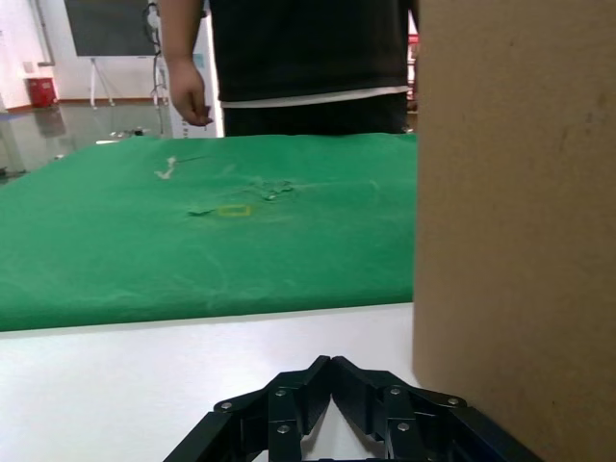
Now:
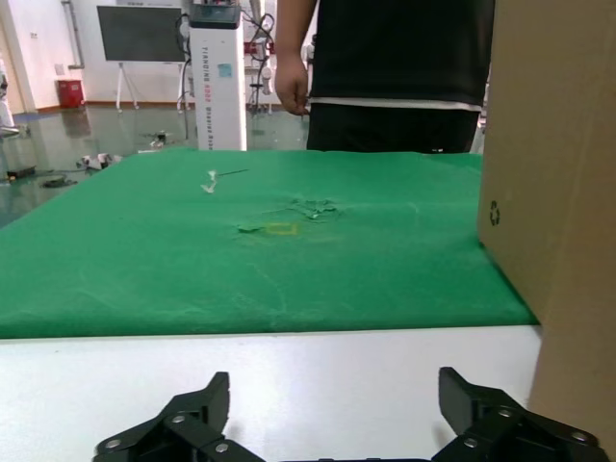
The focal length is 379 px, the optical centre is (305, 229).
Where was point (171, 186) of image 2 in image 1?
[126, 174]
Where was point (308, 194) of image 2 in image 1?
[268, 177]
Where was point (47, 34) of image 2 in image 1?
[12, 29]
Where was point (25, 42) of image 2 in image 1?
out of view
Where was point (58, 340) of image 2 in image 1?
out of view
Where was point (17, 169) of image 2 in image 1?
out of view
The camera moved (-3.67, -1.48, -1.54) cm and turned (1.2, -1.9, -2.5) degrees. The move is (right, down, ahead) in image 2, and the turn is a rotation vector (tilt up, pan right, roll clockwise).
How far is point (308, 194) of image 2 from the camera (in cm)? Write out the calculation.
In image 1: (268, 177)
Lens distortion: small
With the camera's turn undone = (268, 177) rotated by (-1.2, 1.9, 2.5) degrees = (283, 184)
Parallax in x = 283 - 308 = -25 px
Pixels from centre = 283 - 305 = -22 px
Depth = (focal length * move right - pixels from centre * move ahead) / parallax = (379 * (-3.67) - (-22) * (-1.54)) / (-25) = (-1390.93 - 33.88) / (-25) = -1424.81 / (-25) = 57.0 cm
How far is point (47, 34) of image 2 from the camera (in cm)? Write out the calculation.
In image 1: (12, 29)
Lens distortion: small
With the camera's turn undone = (12, 29) rotated by (-1.2, 1.9, 2.5) degrees = (43, 32)
Parallax in x = 43 - 47 = -4 px, too small to triangulate
Estimated depth: about 530.9 cm
